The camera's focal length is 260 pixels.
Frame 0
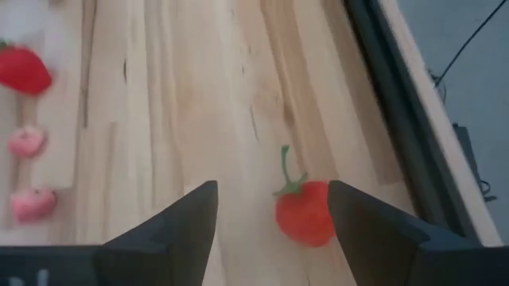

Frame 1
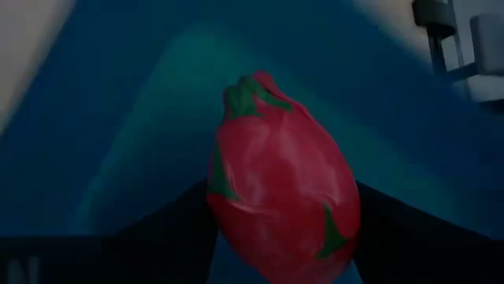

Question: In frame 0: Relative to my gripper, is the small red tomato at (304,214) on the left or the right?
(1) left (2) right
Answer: 2

